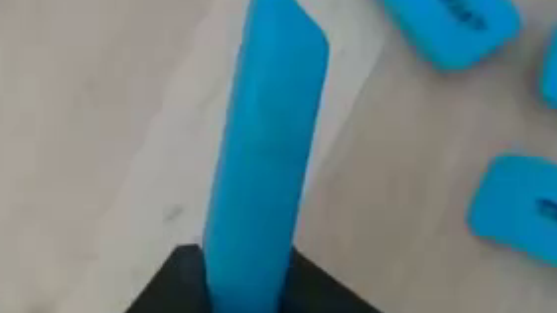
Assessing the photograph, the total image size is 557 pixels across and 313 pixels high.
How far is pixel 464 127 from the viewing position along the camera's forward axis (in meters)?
0.170

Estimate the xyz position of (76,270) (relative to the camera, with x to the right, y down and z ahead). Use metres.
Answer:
(-0.057, 0.032, 0.173)

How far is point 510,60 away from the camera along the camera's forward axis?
170mm

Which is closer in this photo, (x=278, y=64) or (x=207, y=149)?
(x=278, y=64)

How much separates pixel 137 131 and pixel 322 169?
5.1cm

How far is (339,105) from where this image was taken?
0.172 meters

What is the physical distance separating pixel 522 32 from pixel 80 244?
127 mm

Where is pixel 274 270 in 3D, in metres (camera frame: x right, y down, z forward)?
(-0.001, 0.015, 0.087)

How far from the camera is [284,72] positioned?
87mm

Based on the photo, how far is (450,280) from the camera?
0.168m

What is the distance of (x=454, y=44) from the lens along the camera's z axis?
160mm

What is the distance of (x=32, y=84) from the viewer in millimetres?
177

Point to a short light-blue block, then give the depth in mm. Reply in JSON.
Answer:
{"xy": [266, 137], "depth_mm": 87}

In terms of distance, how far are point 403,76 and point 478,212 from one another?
38 millimetres

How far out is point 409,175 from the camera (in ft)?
0.558

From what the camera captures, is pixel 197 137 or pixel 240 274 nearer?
pixel 240 274
